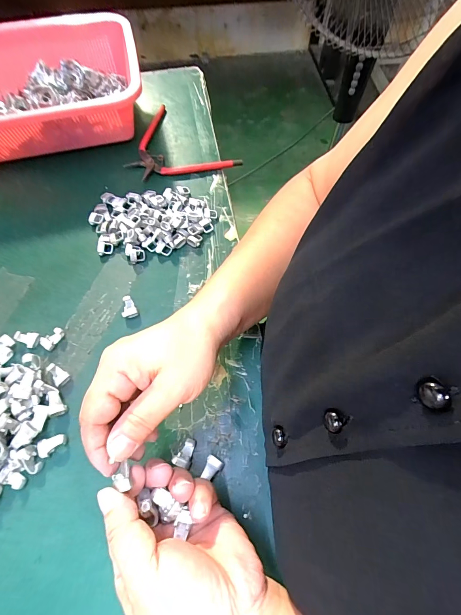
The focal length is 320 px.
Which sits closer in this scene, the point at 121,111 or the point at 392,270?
the point at 392,270

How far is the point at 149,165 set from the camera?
412 mm

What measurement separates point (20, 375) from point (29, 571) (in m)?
0.153

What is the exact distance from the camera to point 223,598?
6.39 inches

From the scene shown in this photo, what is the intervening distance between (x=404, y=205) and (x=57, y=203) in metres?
0.399

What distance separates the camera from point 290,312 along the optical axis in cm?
19.7

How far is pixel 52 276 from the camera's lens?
35.4 centimetres

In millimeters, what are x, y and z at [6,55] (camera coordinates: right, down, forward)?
(-314, -352, 443)

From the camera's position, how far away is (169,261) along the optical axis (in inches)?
14.10

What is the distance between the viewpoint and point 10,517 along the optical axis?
0.256 metres

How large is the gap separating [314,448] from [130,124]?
1.426 feet

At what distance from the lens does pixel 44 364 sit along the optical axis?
310mm

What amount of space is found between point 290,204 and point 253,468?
0.788ft

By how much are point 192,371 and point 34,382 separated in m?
0.176

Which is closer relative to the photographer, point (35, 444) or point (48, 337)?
point (35, 444)

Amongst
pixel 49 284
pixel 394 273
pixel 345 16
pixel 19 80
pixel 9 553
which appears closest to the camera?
pixel 394 273

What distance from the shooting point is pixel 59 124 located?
37.7cm

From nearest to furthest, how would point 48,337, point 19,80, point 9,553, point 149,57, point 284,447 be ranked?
1. point 284,447
2. point 9,553
3. point 48,337
4. point 19,80
5. point 149,57

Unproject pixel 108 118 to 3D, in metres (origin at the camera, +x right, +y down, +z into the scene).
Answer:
(-0.149, -0.231, 0.387)

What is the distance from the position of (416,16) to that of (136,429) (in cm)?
77.9

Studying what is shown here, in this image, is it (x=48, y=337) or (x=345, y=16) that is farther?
(x=345, y=16)

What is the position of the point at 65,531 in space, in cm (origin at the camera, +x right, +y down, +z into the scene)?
(-13.1, 17.8, 25.2)

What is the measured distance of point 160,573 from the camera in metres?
0.162
